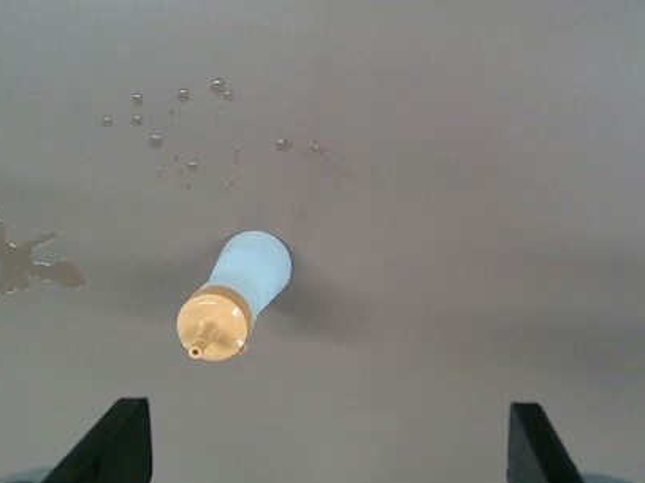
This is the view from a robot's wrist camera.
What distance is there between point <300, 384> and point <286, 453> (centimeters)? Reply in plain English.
Looks like 8.3 cm.
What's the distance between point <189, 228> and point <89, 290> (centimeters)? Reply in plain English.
Around 12.5 cm, point to point.
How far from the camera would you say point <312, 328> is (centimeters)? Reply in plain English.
Roughly 63.6 cm from the viewpoint.
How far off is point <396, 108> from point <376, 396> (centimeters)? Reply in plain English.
Around 29.8 cm, point to point.
